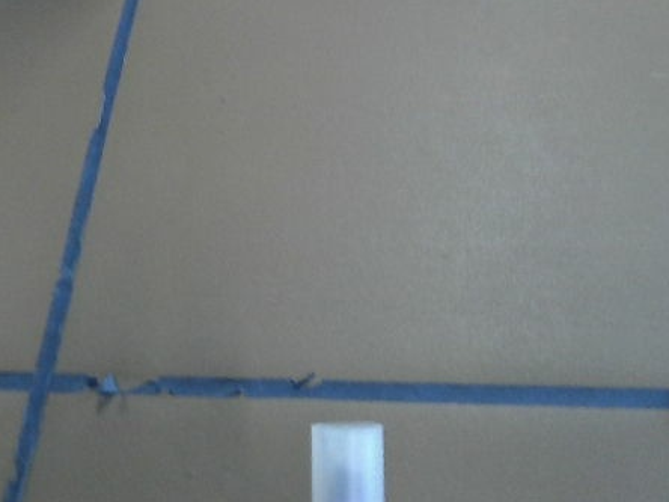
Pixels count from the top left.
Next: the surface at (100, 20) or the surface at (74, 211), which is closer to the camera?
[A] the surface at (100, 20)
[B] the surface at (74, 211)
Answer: [B]
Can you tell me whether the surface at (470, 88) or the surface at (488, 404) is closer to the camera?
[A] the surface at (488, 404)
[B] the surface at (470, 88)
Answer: [A]
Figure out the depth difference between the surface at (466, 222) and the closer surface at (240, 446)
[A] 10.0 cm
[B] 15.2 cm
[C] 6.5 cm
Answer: [C]
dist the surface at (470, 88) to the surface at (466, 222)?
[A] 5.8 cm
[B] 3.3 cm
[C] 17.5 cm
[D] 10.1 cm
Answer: [D]
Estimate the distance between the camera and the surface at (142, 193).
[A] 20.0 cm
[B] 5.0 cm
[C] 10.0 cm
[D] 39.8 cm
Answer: [D]
